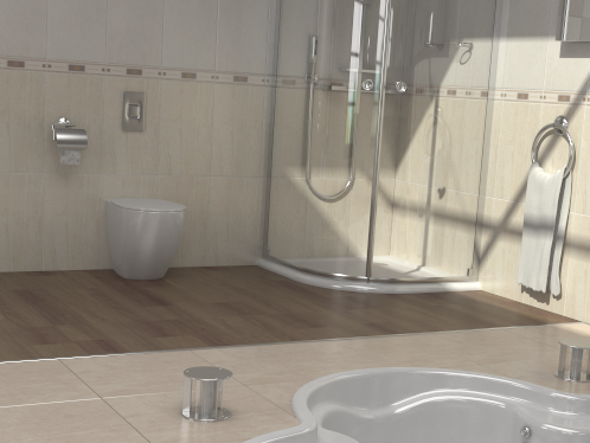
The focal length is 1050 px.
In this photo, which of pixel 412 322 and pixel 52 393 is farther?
pixel 412 322

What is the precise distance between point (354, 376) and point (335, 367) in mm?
152

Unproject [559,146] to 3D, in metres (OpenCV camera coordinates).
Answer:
(1.28, -0.36, 5.08)

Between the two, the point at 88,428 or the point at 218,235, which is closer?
the point at 88,428

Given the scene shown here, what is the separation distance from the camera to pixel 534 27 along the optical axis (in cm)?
524

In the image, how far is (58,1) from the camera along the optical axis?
5264 millimetres

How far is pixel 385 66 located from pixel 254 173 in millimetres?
1061

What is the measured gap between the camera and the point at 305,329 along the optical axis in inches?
174

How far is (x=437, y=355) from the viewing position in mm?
4108

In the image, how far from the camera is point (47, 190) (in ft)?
17.6

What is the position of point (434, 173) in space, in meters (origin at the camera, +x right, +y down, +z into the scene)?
(0.72, -0.25, 5.40)

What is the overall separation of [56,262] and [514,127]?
2452 mm

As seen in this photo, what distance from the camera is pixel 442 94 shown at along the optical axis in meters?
5.36

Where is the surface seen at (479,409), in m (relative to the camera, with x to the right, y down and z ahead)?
(0.66, 0.67, 3.73)

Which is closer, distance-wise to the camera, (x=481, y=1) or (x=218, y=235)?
(x=481, y=1)

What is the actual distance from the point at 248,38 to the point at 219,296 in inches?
61.0

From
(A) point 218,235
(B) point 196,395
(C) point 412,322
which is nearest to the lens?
(B) point 196,395

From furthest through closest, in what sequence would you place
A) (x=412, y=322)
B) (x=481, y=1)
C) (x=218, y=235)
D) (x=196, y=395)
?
(x=218, y=235)
(x=481, y=1)
(x=412, y=322)
(x=196, y=395)

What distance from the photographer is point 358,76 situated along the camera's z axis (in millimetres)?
5285

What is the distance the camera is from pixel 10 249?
5.31m

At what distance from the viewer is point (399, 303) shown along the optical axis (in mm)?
5107

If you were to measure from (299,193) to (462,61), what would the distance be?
42.9 inches

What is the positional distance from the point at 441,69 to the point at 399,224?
809mm
